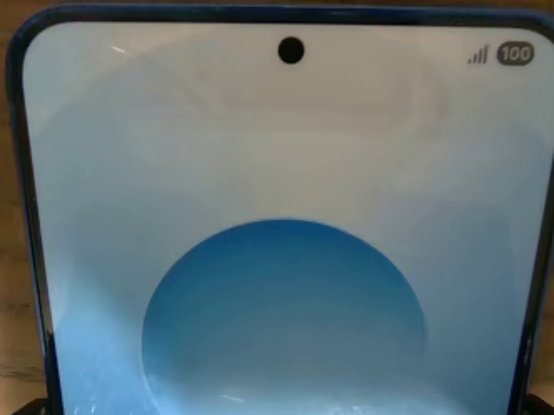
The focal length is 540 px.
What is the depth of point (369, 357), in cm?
8.2
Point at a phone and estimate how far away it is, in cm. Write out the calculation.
Pixel: (292, 159)
Endpoints: (34, 272), (546, 272)
Apparent span = 546 - 34 = 512 px
Real span ~ 7.4 cm
Distance = focal length * real span / apparent span = 540 * 7.4 / 512 = 7.8 cm
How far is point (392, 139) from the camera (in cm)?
7.2
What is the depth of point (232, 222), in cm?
7.6
